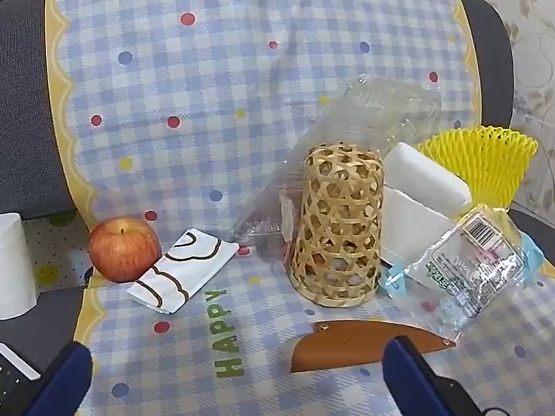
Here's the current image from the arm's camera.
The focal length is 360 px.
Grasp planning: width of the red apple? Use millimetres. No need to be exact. about 77 mm
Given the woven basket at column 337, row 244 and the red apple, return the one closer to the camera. the woven basket
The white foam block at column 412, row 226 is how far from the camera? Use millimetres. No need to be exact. about 331 mm
